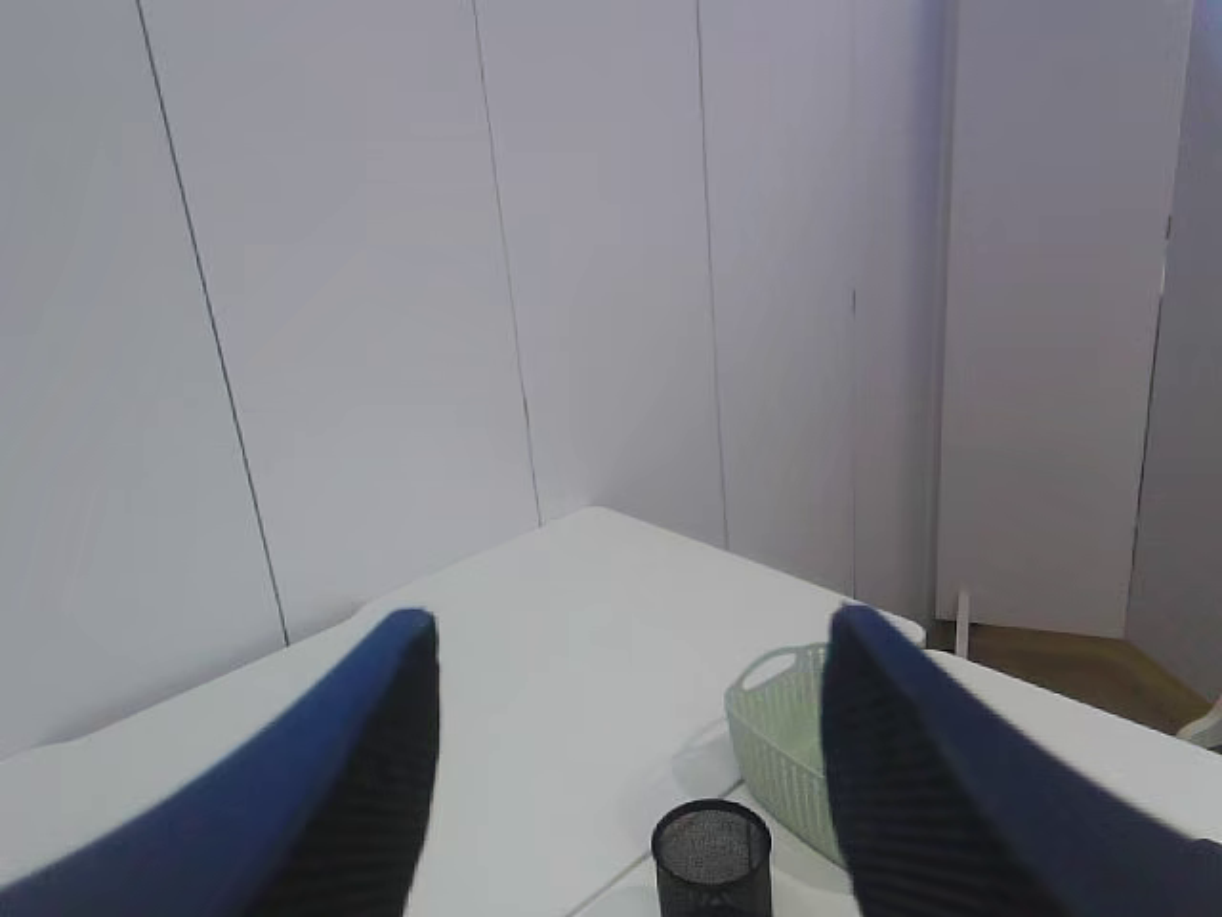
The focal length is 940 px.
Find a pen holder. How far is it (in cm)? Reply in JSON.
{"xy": [711, 866], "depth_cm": 67.7}
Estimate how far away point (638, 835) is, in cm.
80.8
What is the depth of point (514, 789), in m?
0.875
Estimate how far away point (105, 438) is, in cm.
100.9
